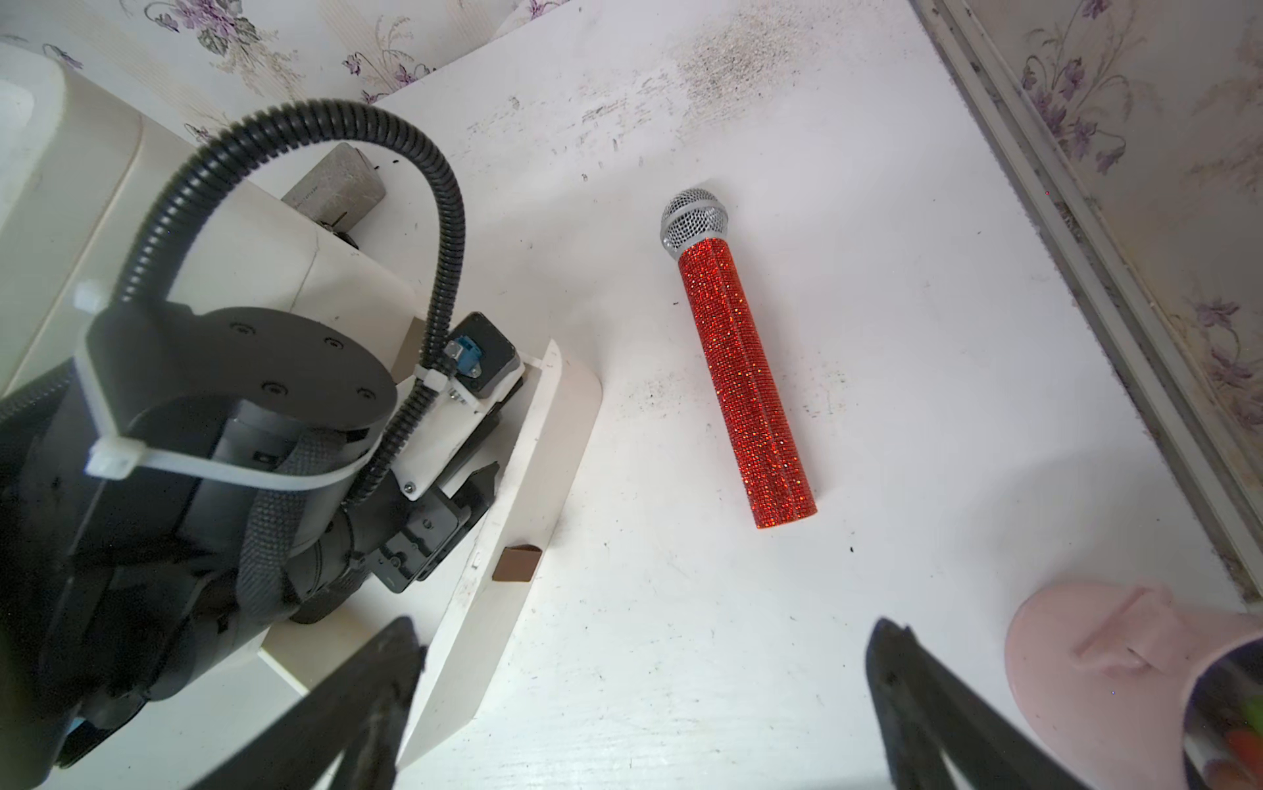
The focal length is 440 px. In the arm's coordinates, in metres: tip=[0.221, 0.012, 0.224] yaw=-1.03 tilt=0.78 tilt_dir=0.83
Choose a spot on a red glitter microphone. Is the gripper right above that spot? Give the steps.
Red glitter microphone: pixel (694, 218)
Where the gripper would land: (725, 564)
Offset right in the picture ≈ -0.008 m
Offset up in the picture ≈ 0.220 m
Picture right, in the arm's axes = (cos(yaw), sin(yaw)) = (cos(-1.03), sin(-1.03)) = (0.515, -0.857)
Picture up, in the arm's axes = (-sin(yaw), cos(yaw)) = (0.857, 0.515)
Move = offset right × picture right + offset up × picture up = -0.008 × (0.515, -0.857) + 0.220 × (0.857, 0.515) = (0.184, 0.120) m
Target = tip + move = (0.221, 0.012) + (0.184, 0.120) = (0.405, 0.132) m
Length of the move = √(0.184² + 0.120²) = 0.220 m
Lined up (within 0.02 m)? 0.220 ≥ 0.02, so no
